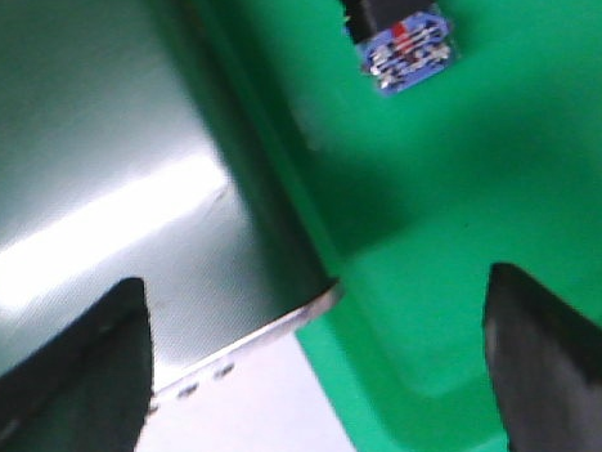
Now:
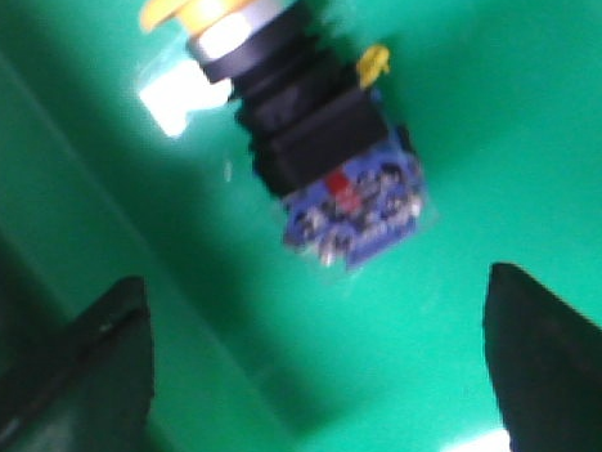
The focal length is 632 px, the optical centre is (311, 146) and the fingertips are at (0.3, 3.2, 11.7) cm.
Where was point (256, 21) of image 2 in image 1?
out of view
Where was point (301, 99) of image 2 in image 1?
out of view
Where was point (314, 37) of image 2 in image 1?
out of view
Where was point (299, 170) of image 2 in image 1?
[375, 20]
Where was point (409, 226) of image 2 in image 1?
[441, 65]
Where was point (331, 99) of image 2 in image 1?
out of view
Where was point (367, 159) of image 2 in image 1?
[418, 17]
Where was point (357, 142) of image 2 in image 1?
[413, 7]
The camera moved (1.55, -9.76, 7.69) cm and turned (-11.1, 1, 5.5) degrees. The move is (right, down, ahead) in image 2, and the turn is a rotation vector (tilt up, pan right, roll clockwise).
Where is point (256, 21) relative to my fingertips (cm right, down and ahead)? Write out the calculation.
In image 1: out of view, so can't triangulate
Depth by eye: about 13.6 cm
Right of the camera = (x - centre x) * depth / focal length = (256 - 311) * 13.6 / 632 = -1.2 cm
Down from the camera = (y - centre y) * depth / focal length = (21 - 146) * 13.6 / 632 = -2.7 cm
From the fingertips = (right, down, depth) - fingertips = (-1.2, -2.7, 13.6) - (0.3, 3.2, 11.7) = (-1.5, -5.9, 1.9) cm
If I closed now, would that point be between the fingertips? no
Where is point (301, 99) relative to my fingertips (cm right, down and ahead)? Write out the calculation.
In image 1: out of view, so can't triangulate
Depth by eye: about 14.1 cm
Right of the camera = (x - centre x) * depth / focal length = (301 - 311) * 14.1 / 632 = -0.2 cm
Down from the camera = (y - centre y) * depth / focal length = (99 - 146) * 14.1 / 632 = -1.0 cm
From the fingertips = (right, down, depth) - fingertips = (-0.2, -1.0, 14.1) - (0.3, 3.2, 11.7) = (-0.5, -4.2, 2.4) cm
If I closed now, would that point be between the fingertips? no
